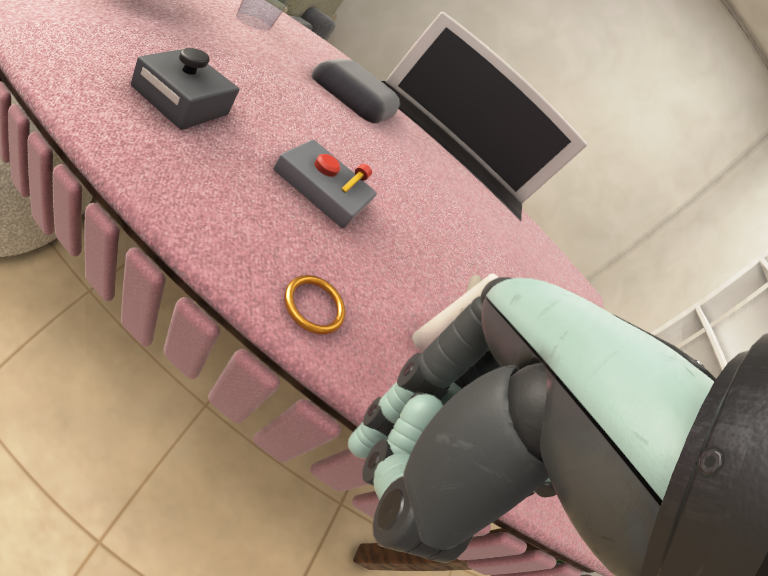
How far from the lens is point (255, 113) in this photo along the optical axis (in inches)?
21.19

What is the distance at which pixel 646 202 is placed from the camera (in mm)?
2818

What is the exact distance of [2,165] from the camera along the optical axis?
1.818 ft

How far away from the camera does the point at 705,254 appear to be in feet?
6.997

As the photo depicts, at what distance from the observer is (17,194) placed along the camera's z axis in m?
0.635

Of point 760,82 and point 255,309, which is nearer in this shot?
point 255,309

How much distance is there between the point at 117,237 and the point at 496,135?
3.102 ft

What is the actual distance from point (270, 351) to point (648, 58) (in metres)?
3.466

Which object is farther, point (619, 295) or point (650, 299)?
point (619, 295)

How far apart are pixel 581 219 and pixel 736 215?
145.8 cm

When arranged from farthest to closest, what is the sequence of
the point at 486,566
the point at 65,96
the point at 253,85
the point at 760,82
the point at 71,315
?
the point at 760,82 → the point at 71,315 → the point at 253,85 → the point at 486,566 → the point at 65,96

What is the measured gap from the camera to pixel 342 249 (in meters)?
0.480

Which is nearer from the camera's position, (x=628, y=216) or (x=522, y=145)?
(x=522, y=145)

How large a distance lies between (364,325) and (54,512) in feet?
2.982

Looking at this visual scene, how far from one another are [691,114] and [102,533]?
418.8cm

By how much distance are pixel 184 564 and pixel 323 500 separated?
0.456 m

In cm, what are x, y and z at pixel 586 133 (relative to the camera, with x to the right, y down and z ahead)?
(171.5, -130.8, 273.2)

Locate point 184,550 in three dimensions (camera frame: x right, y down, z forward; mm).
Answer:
(-496, 653, 699)

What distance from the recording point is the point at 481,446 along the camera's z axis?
70 millimetres

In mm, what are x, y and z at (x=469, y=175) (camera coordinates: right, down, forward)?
(219, -289, 933)

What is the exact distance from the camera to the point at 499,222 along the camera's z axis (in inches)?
34.19

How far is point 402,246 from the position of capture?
56.3 centimetres

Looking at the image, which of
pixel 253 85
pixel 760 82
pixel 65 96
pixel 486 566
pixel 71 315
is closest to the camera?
pixel 65 96
